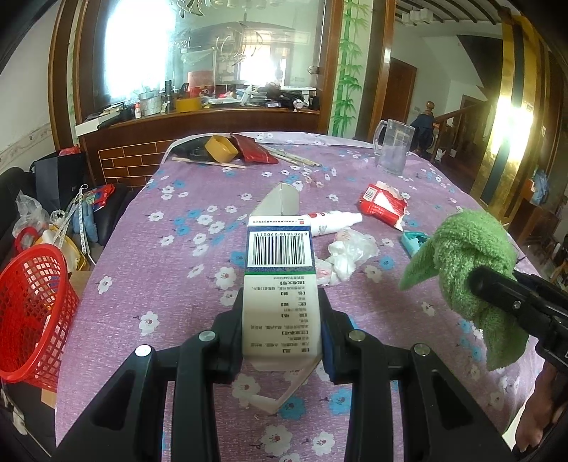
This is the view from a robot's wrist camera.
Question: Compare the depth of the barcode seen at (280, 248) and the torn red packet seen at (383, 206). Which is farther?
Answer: torn red packet

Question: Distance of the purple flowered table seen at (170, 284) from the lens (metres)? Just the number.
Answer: 0.210

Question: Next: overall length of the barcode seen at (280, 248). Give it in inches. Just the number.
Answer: 1.2

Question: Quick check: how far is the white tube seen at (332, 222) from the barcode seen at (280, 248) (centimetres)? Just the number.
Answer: 19.1

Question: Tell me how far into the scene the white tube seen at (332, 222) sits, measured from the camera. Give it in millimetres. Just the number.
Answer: 287

